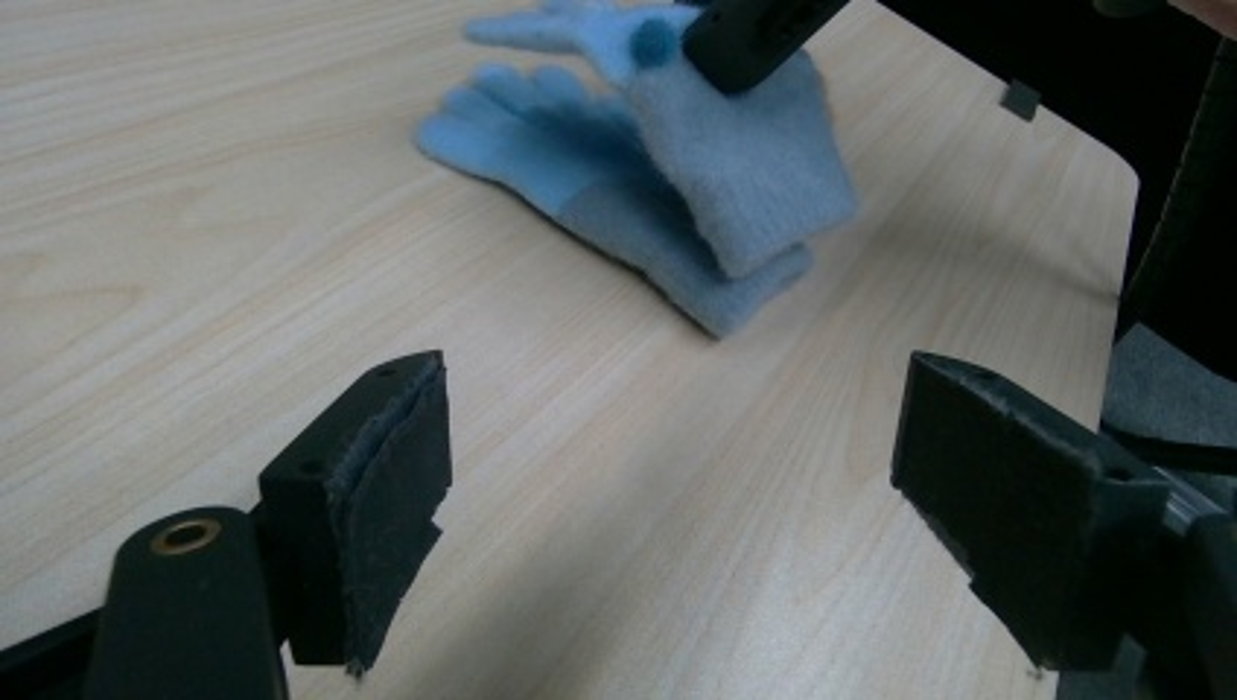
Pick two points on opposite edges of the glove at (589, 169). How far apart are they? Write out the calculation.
Real span ≈ 13.1 cm
Endpoints: (461, 88), (779, 289)
Span in pixels = √((779 − 461)² + (289 − 88)²) = 376 px
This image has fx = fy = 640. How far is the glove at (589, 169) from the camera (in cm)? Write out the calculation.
Distance from the camera = focal length × real span / span in pixels = 640 × 13.1 / 376 = 22.3 cm
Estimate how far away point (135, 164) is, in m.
0.172
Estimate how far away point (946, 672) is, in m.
0.155
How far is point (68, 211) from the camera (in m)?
0.158
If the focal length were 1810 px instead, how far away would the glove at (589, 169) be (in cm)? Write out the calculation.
Distance from the camera = focal length × real span / span in pixels = 1810 × 13.1 / 376 = 63.1 cm
